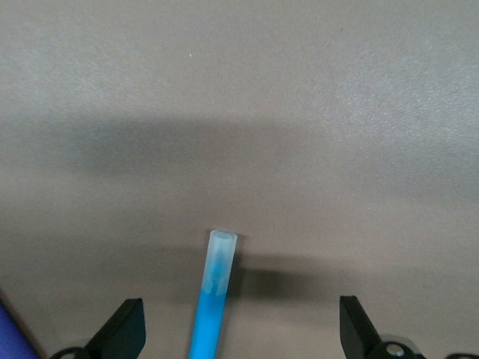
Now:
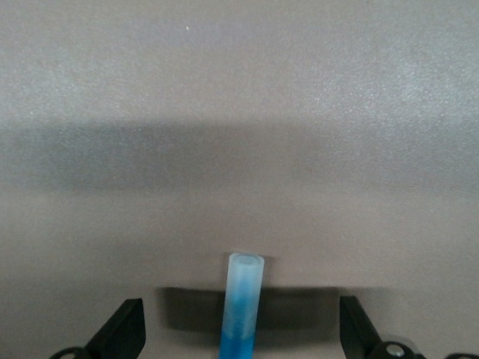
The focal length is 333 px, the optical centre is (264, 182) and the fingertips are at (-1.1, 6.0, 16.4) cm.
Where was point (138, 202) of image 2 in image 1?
[143, 185]
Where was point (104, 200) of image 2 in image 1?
[117, 182]
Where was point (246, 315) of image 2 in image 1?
[220, 278]
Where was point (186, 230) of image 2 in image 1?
[179, 210]
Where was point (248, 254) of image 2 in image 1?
[226, 231]
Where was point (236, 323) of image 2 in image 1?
[212, 283]
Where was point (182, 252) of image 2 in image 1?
[174, 226]
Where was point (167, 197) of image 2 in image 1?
[166, 183]
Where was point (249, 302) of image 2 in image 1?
[223, 268]
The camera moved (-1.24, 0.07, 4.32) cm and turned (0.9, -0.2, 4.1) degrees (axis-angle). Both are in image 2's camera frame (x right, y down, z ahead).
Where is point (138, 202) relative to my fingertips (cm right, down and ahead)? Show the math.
In image 1: (143, 185)
Lens distortion: small
Without the rotation = (143, 185) rotated by (-0.9, 0.2, -4.1) degrees = (145, 199)
Shift in x = 145 - 138 = 7 px, too small to triangulate
Depth by eye ≈ 14.7 cm
Right of the camera = (x - centre x) × depth / focal length = (138 - 264) × 14.7 / 333 = -5.6 cm
Down from the camera = (y - centre y) × depth / focal length = (202 - 182) × 14.7 / 333 = 0.9 cm
From the fingertips = (right, down, depth) - fingertips = (-5.6, 0.9, 14.7) - (-1.1, 6.0, 16.4) = (-4.5, -5.1, -1.7) cm
Between the fingers? no
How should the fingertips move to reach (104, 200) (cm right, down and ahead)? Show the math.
In image 1: (117, 182)
Lens distortion: small
Without the rotation = (117, 182) rotated by (-0.9, 0.2, -4.1) degrees = (119, 198)
Shift in x = 119 - 104 = 15 px
Pixels from centre = 119 - 264 = -145 px
Depth = (focal length × move right - pixels from centre × move ahead) / shift = (333 × (-1.24) - (-145) × 4.32) / 15 = (-412.92 - (-626.4)) / 15 = 213.48 / 15 = 14.2 cm
Right of the camera = (x - centre x) × depth / focal length = (104 - 264) × 14.2 / 333 = -6.8 cm
Down from the camera = (y - centre y) × depth / focal length = (200 - 182) × 14.2 / 333 = 0.8 cm
From the fingertips = (right, down, depth) - fingertips = (-6.8, 0.8, 14.2) - (-1.1, 6.0, 16.4) = (-5.7, -5.2, -2.2) cm
Between the fingers? no
